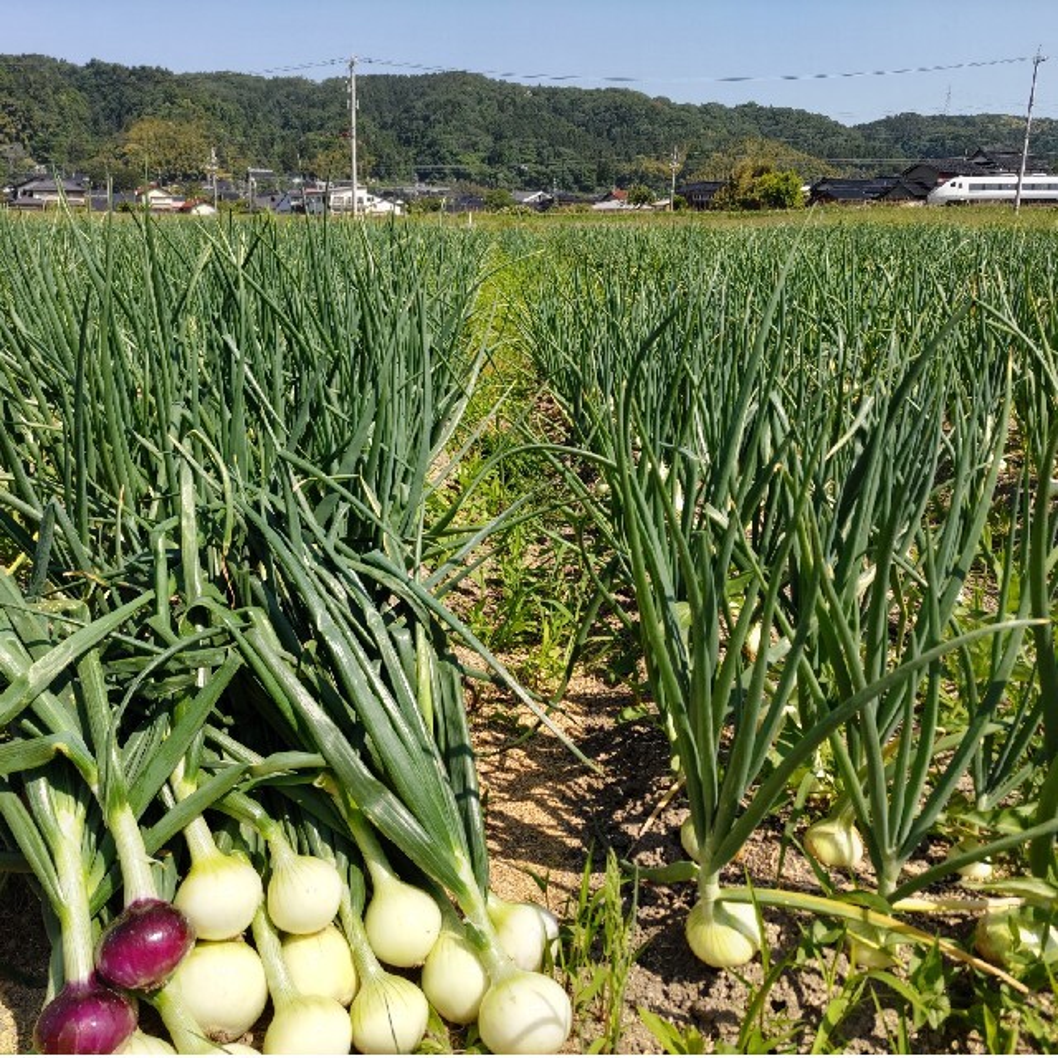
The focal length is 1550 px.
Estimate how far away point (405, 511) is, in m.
1.618
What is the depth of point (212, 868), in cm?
127.3
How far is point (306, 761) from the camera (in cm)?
132.1
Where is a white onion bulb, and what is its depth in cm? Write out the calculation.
Position in the image: (222, 987)
Edge pixels: (207, 941), (237, 1038)
Size in pixels = √((237 - 207)² + (1038 - 941)²) = 102 px
Real size ≈ 8.2 cm
Depth = focal length · real size / size in pixels = 1550 · 8.2 / 102 = 124.6 cm
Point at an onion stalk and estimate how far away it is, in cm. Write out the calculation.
Position in the image: (81, 986)
Edge pixels: (42, 777), (91, 1052)
Size in pixels = √((91 - 42)² + (1052 - 777)²) = 279 px
Real size ≈ 21.7 cm
Depth = focal length · real size / size in pixels = 1550 · 21.7 / 279 = 120.6 cm
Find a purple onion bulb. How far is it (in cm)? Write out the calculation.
Position in the image: (85, 1020)
Edge pixels: (33, 1034), (134, 1007)
Size in pixels = √((134 - 33)² + (1034 - 1007)²) = 105 px
Real size ≈ 7.9 cm
Depth = focal length · real size / size in pixels = 1550 · 7.9 / 105 = 116.6 cm
